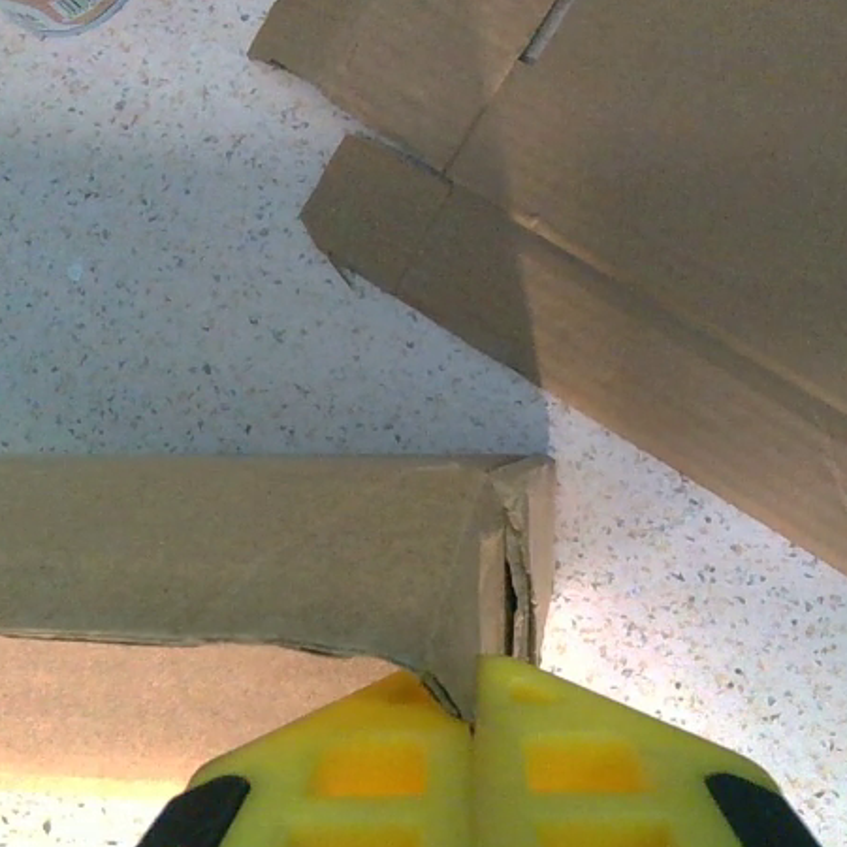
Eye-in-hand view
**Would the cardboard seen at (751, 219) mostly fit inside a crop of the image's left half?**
No.

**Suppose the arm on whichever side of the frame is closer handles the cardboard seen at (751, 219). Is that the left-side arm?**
No.

